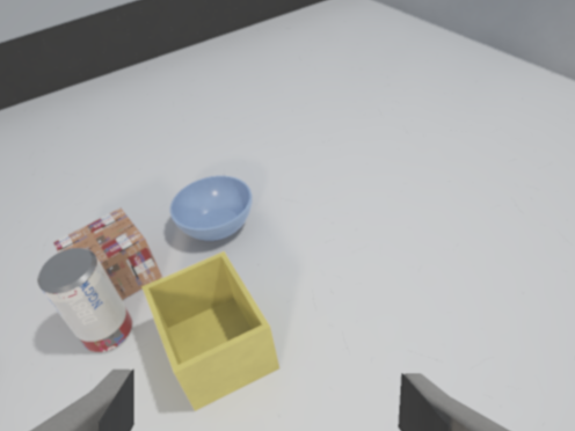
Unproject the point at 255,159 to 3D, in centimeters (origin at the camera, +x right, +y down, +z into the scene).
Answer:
(-5.6, -9.5, 80.0)

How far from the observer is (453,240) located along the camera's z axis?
61.1 centimetres

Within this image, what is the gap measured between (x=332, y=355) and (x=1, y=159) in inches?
31.47

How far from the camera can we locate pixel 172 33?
1.181 meters

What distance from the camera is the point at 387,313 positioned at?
1.758 ft

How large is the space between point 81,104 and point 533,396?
1.022 meters

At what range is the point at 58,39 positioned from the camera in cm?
106.6

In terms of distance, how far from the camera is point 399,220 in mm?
649

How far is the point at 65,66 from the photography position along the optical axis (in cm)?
110.2

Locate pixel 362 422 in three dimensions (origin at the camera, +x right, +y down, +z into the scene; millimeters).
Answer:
(73, 202, 443)

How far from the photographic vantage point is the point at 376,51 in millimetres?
1054

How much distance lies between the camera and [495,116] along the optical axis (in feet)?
2.661
